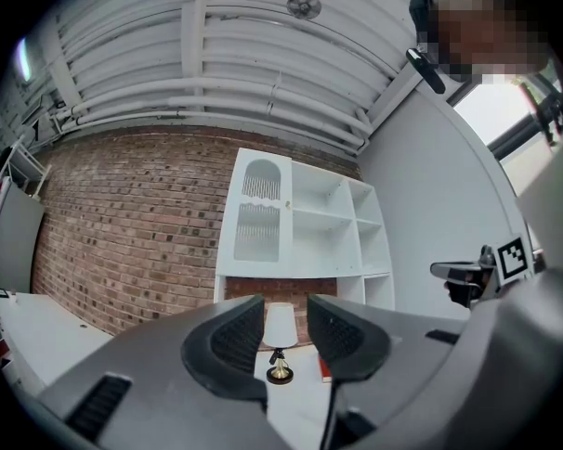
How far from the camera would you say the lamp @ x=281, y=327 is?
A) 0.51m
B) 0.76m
A

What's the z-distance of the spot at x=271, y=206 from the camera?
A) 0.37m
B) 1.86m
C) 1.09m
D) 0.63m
D

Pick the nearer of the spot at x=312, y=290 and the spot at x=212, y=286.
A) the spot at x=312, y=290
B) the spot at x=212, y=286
B

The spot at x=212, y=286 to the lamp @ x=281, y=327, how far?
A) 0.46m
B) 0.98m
A

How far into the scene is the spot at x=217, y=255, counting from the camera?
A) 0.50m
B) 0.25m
A

